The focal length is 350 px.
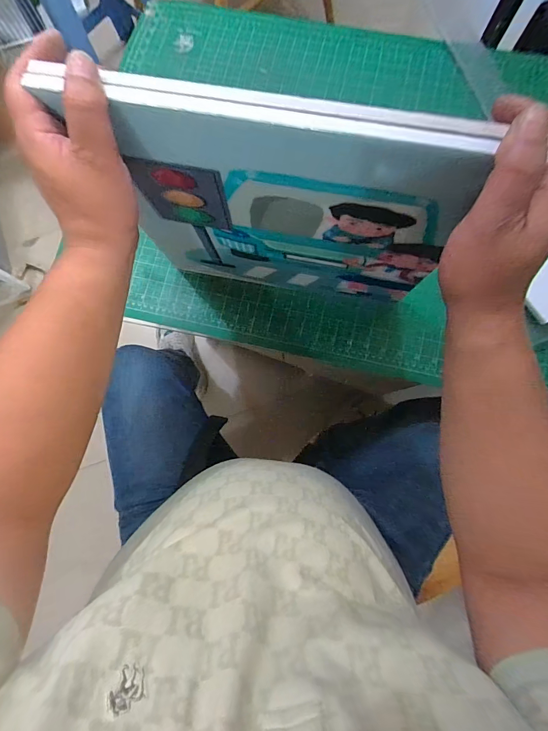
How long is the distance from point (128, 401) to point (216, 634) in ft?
1.301

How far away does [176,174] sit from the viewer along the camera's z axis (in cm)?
30.4

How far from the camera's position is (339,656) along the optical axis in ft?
0.717

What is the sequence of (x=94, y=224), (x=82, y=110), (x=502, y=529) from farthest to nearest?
(x=502, y=529), (x=94, y=224), (x=82, y=110)

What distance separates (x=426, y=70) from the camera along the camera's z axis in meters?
0.578

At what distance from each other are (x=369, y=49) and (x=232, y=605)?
2.707 ft

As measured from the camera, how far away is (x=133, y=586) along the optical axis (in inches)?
9.47

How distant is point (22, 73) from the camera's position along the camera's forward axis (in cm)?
23.8

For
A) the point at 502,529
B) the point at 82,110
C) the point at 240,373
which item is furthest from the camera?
the point at 240,373

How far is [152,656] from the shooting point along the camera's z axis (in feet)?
0.663

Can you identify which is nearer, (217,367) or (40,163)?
(40,163)

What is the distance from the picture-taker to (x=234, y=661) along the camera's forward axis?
0.656 ft

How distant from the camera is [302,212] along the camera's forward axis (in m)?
0.320

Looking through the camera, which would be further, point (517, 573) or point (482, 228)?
point (517, 573)

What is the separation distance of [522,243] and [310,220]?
17.7 centimetres

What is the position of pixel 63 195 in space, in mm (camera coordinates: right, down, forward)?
(-151, -122, 249)

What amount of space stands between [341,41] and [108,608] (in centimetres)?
85.3

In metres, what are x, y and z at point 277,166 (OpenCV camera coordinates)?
(0.002, -0.150, 0.263)

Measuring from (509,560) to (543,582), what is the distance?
0.024 metres

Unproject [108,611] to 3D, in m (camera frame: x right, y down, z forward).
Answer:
(-0.105, 0.156, 0.221)

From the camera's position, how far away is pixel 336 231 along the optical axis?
1.118 ft

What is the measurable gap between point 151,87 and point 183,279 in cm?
33.1

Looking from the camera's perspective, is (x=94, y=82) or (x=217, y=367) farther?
(x=217, y=367)
